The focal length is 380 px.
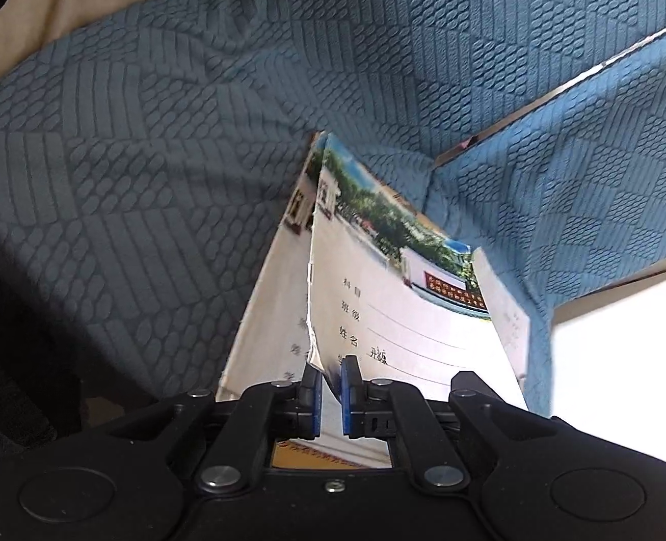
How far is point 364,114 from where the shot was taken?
39.6 centimetres

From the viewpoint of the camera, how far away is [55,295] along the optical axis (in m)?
0.158

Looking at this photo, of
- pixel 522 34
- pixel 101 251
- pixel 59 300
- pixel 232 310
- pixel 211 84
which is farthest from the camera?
pixel 522 34

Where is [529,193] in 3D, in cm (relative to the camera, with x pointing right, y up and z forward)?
(24.8, 9.8, 42.8)

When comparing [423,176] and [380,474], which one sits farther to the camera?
[423,176]

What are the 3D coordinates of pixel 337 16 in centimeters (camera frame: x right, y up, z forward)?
(0.4, 27.3, 34.3)

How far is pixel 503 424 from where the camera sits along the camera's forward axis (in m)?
0.081

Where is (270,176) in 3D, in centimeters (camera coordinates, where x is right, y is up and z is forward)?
(-4.7, 7.1, 27.8)

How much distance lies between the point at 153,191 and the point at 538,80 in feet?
1.285

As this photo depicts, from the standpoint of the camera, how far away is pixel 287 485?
0.058 metres

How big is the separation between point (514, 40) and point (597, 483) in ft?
1.361

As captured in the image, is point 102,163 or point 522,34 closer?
point 102,163

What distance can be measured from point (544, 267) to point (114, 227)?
1.865 ft

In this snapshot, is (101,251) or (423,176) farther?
(423,176)

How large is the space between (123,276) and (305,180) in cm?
12.8

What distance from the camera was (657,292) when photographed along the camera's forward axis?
20.38 inches

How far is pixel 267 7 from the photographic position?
32.8 centimetres

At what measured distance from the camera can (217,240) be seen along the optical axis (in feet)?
0.776

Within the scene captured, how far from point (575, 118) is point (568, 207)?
0.468ft

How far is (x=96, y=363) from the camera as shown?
173 mm

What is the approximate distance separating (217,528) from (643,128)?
0.520 metres

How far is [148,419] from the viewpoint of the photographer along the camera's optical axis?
0.078 meters

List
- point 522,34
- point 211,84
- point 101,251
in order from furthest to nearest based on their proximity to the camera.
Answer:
1. point 522,34
2. point 211,84
3. point 101,251
